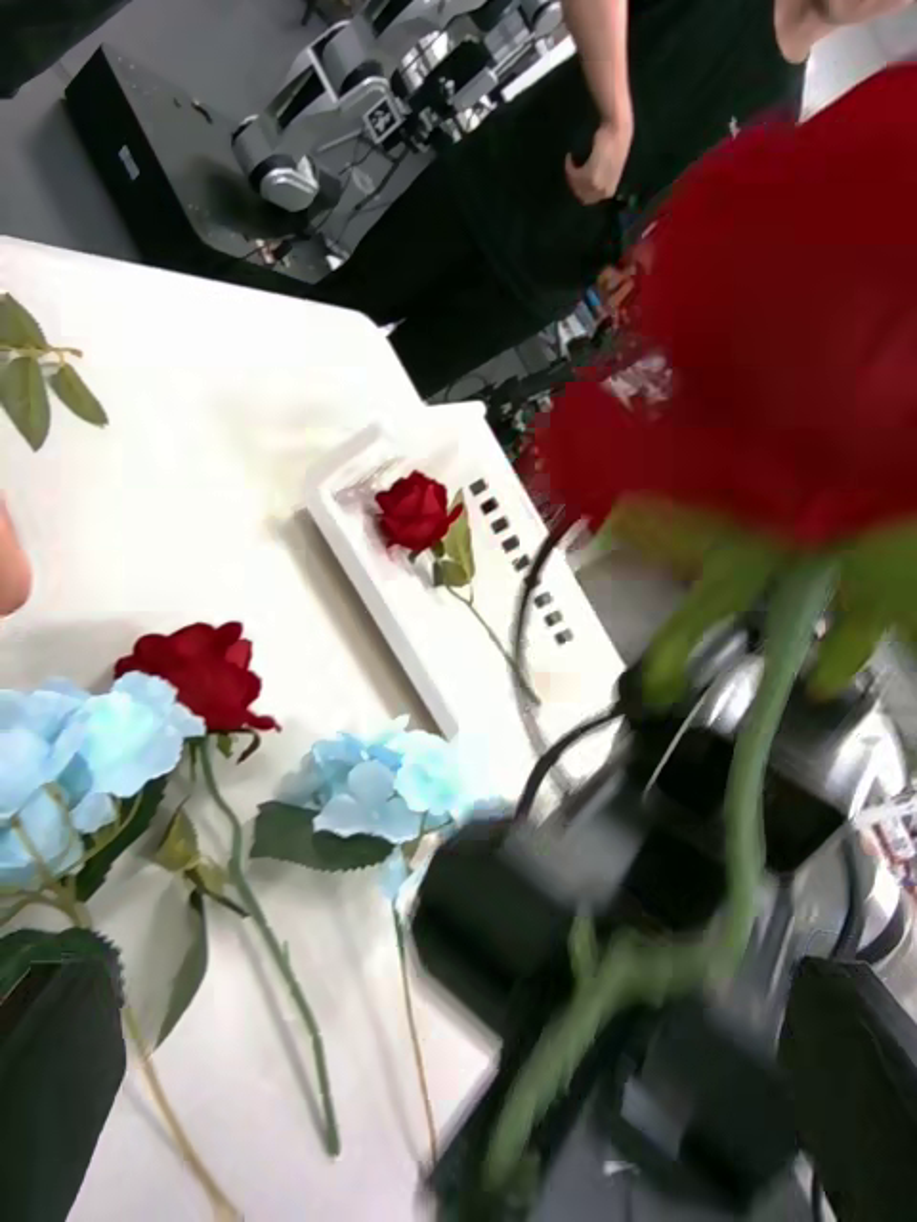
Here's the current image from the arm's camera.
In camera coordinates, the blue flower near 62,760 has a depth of 11.6 in.
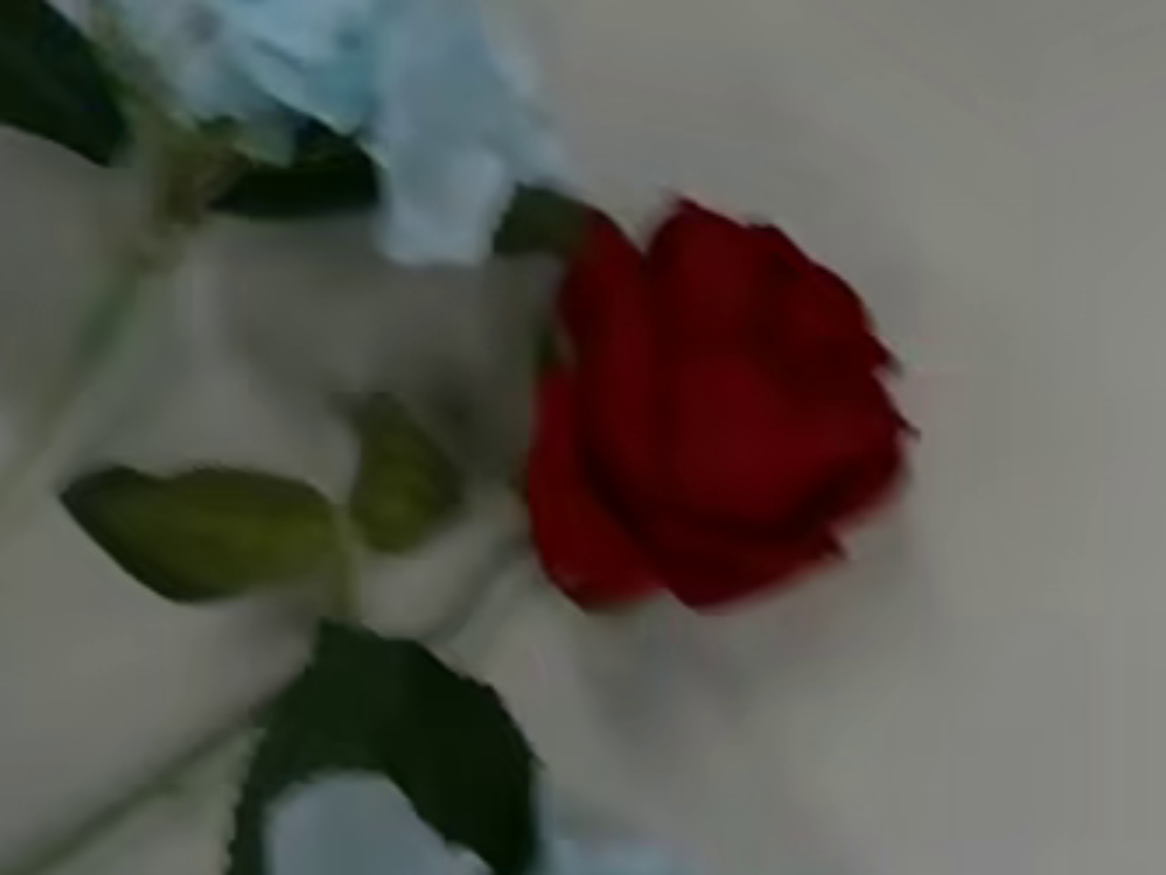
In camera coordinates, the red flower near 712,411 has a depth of 10.7 in.
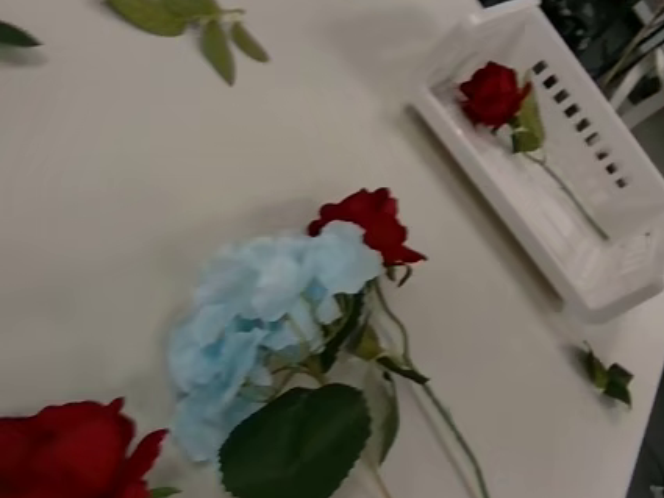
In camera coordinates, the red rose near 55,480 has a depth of 10.4 in.
